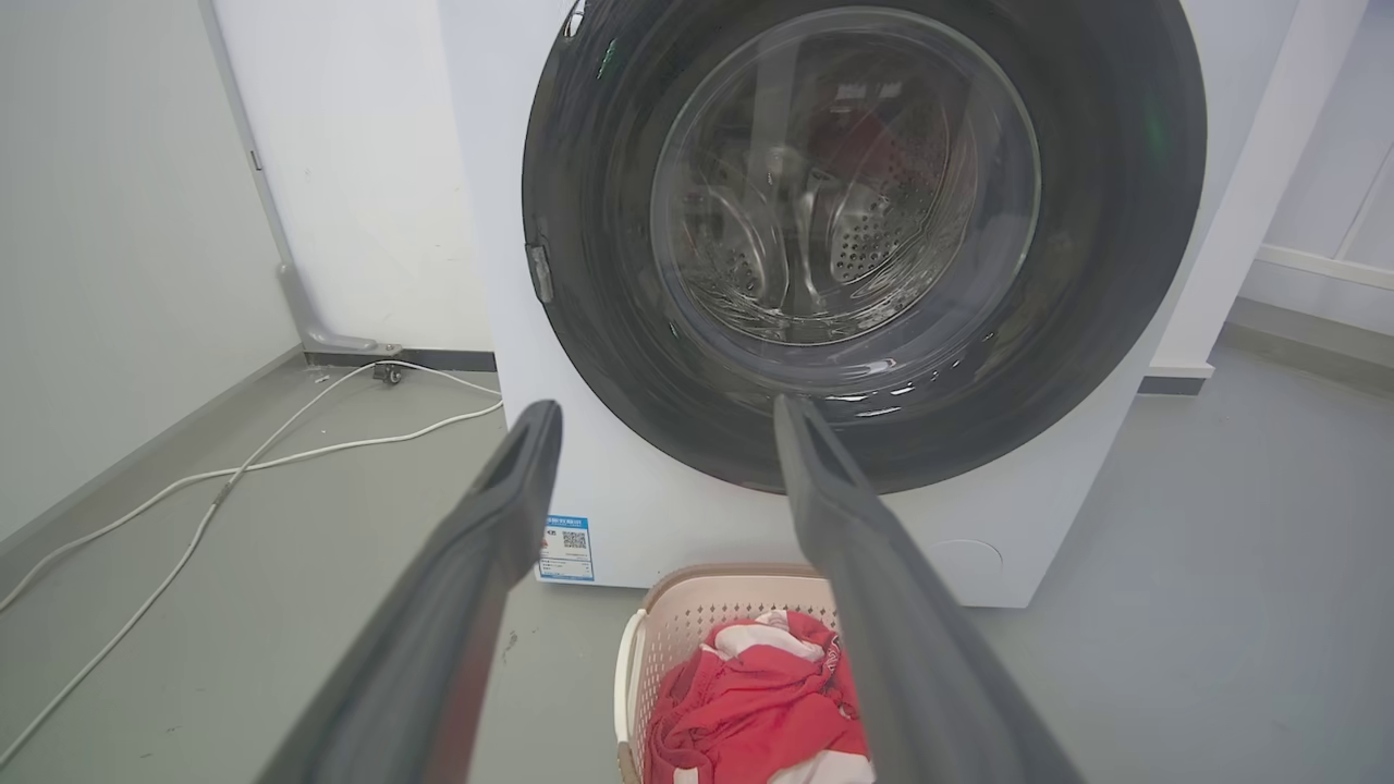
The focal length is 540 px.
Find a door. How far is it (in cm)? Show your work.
Location: (1090, 217)
Edge pixels: (525, 246), (1184, 246)
Apparent span = 1184 - 525 = 659 px
Physical span ≈ 48.7 cm
Depth = focal length · physical span / apparent span = 540 · 48.7 / 659 = 39.9 cm
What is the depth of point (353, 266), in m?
1.10
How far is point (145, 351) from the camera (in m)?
0.83
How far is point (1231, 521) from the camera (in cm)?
79.2
